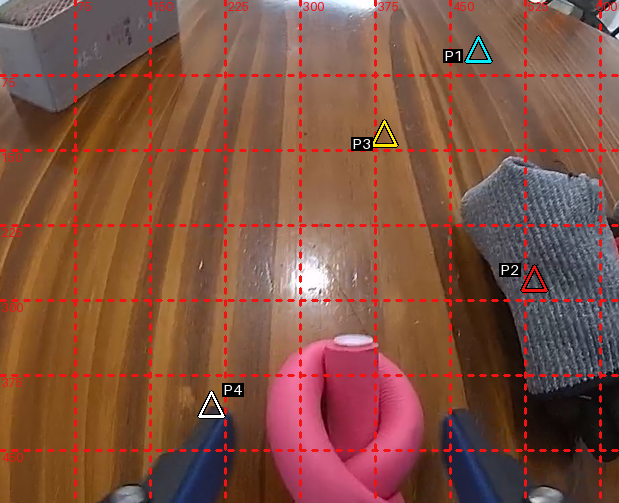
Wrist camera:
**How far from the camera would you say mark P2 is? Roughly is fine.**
about 12 cm

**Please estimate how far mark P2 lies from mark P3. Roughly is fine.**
about 10 cm

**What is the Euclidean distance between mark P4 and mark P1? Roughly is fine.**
about 30 cm

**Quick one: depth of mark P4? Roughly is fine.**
about 12 cm

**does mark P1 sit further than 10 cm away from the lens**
yep

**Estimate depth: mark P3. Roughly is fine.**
about 19 cm

